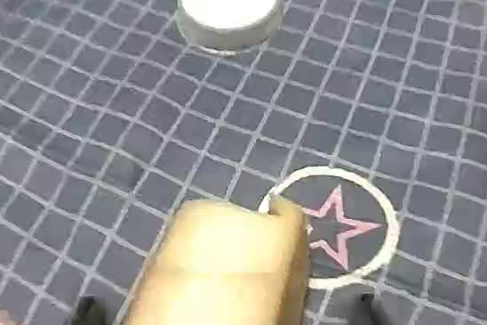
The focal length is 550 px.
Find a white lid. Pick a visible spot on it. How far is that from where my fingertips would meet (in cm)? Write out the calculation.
Where the fingertips would meet: pixel (231, 318), depth ~ 12.9 cm
White lid: pixel (229, 8), depth ~ 21.2 cm
Forward = object depth - fingertip depth = 21.2 - 12.9 = 8.3 cm
Right of the fingertips ~ 0.0 cm
Down from the fingertips ~ -9.9 cm
Straight-line distance = sqrt(forward**2 + right**2 + down**2) = sqrt(8.3**2 + 0.0**2 + (-9.9)**2) = 12.9 cm
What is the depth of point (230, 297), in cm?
10.8
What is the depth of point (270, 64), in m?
0.20
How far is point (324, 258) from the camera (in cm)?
15.8
